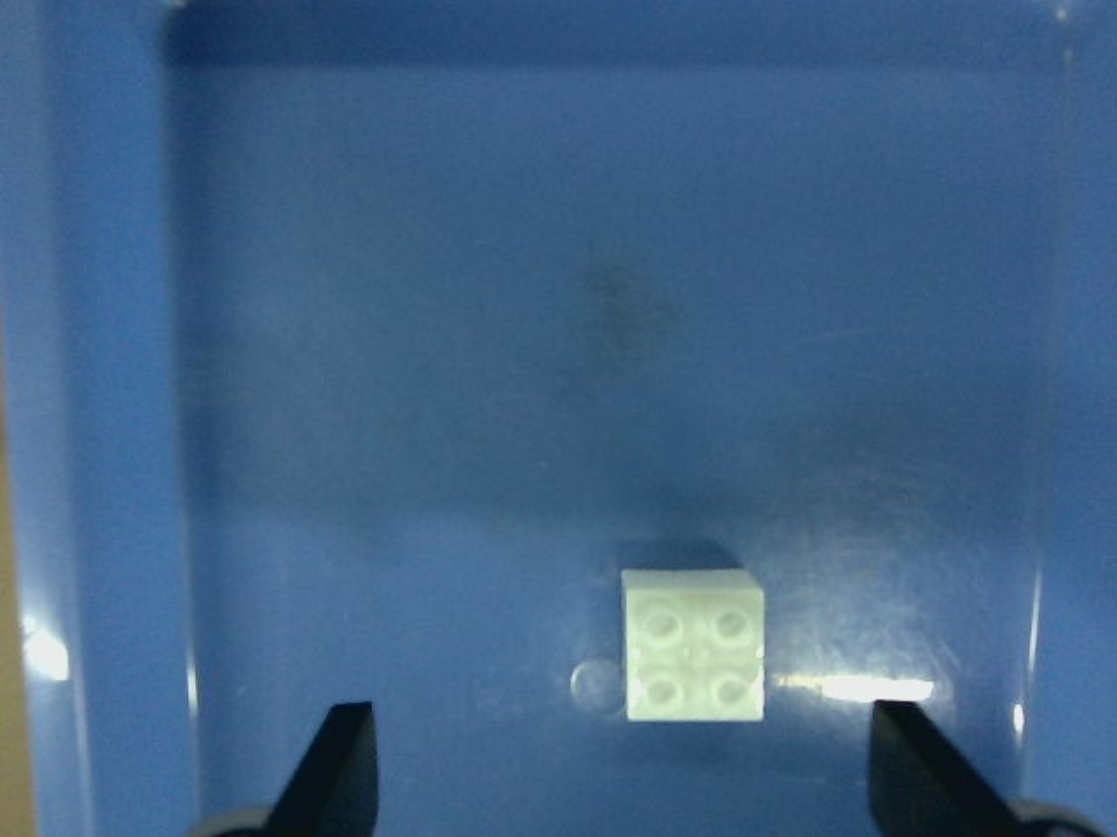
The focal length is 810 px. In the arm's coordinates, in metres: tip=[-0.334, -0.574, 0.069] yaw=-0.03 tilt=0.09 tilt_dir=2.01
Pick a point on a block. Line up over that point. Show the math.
Block: pixel (692, 619)
Where the gripper would land: (620, 630)
Gap right in the image ≈ 0.019 m
Gap up in the image ≈ 0.002 m
Image right, in the arm's axes = (cos(yaw), sin(yaw)) = (cos(-0.03), sin(-0.03)) = (1.000, -0.030)
Image up, in the arm's axes = (-sin(yaw), cos(yaw)) = (0.030, 1.000)
Move = gap right × image right + gap up × image up = 0.019 × (1.000, -0.030) + 0.002 × (0.030, 1.000) = (0.019, 0.001) m
Target = tip + move = (-0.334, -0.574) + (0.019, 0.001) = (-0.315, -0.573) m
Distance to move = √(0.019² + 0.001²) = 0.019 m
Lined up before moving (within 0.02 m)? 0.019 < 0.02, so yes
